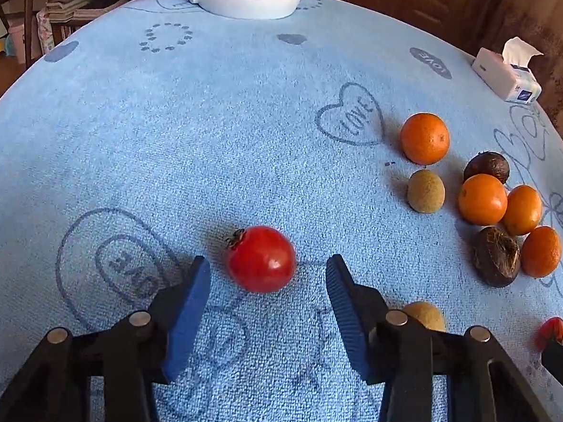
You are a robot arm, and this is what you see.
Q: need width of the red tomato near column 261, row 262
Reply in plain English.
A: I'd say 3 centimeters.
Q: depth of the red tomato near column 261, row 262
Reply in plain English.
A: The depth is 11 centimeters.
